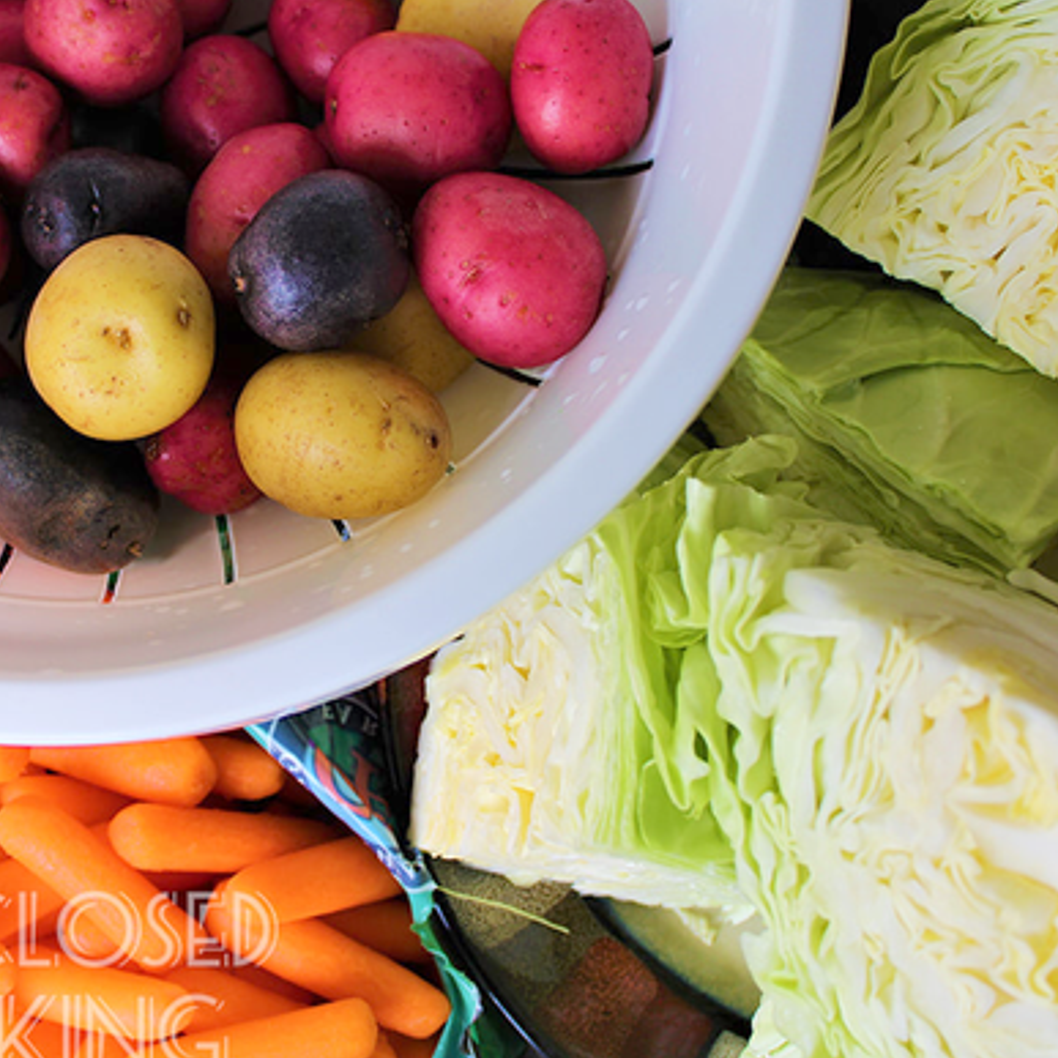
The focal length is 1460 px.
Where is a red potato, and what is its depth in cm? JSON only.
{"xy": [507, 266], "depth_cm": 25.2}
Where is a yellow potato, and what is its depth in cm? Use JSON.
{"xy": [340, 436], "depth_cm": 25.1}
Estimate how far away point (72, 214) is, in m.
0.269
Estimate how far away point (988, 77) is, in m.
0.295
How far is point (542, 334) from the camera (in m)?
0.257
